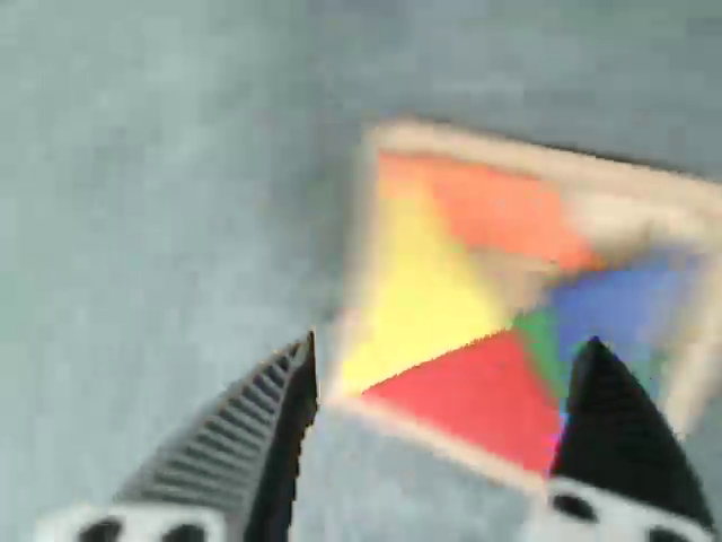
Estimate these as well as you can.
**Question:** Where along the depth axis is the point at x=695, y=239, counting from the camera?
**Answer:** about 6.2 inches

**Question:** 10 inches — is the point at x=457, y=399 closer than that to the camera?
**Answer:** yes

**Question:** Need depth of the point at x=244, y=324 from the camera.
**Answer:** about 9.0 inches

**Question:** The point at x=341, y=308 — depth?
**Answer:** about 8.0 inches

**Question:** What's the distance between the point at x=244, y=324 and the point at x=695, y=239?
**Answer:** about 6.8 inches

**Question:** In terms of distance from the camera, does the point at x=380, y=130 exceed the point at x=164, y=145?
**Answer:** no

